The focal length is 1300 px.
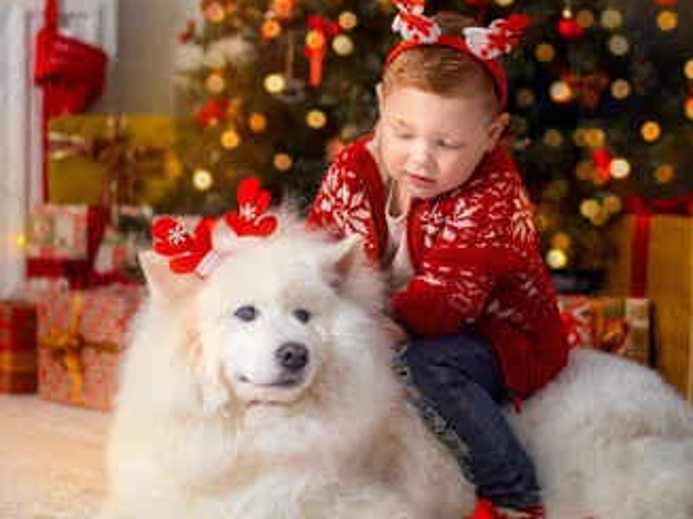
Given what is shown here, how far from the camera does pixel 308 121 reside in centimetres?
308

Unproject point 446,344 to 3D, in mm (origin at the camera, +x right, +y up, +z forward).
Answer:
(133, -113, 1729)

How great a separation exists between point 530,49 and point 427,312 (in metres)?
1.43

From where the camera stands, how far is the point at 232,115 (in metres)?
3.15

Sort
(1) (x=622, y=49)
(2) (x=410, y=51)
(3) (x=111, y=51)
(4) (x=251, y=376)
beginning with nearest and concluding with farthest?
(4) (x=251, y=376)
(2) (x=410, y=51)
(1) (x=622, y=49)
(3) (x=111, y=51)

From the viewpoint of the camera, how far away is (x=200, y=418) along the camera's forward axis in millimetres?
1506

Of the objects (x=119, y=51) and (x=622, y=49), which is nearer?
(x=622, y=49)

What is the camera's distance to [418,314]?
1697 mm

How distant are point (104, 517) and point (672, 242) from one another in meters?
1.50

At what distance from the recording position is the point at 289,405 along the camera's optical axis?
59.0 inches

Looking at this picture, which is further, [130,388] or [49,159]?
[49,159]

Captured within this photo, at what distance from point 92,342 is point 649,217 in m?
1.23

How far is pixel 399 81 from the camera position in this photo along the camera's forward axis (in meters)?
1.75

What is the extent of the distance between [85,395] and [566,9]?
1.39m

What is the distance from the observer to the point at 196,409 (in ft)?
4.93

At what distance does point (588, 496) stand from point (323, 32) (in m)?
1.63

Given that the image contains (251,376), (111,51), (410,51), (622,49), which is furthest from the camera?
(111,51)

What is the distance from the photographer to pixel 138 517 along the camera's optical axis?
1.56 m

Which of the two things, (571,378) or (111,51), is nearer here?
(571,378)

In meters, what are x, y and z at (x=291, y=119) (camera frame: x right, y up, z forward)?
(-0.13, 0.34, 3.16)

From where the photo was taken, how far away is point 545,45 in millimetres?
2969

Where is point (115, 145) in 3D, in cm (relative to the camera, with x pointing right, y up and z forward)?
(-57, 28, 322)

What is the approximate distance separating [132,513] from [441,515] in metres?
0.38
